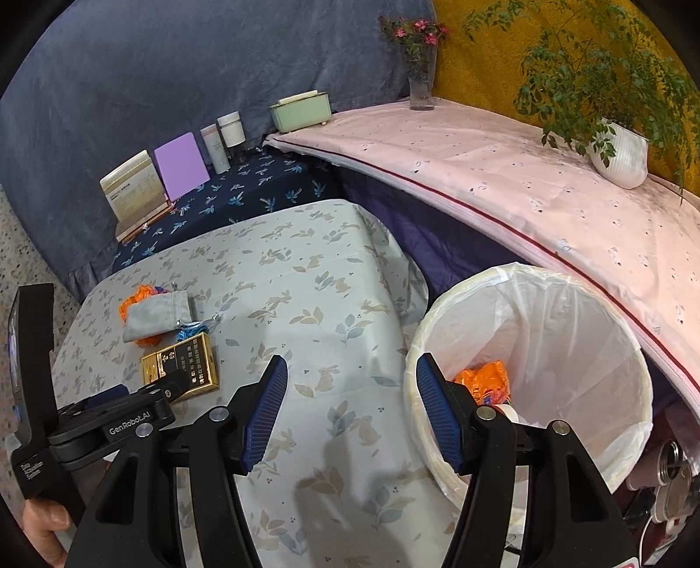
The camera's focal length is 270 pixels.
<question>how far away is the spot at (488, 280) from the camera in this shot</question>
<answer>0.248 metres</answer>
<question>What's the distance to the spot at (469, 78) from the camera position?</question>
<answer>0.715 metres</answer>
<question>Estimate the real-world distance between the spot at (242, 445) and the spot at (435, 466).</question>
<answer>0.132 metres</answer>
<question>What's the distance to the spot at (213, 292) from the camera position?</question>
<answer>0.317 metres</answer>
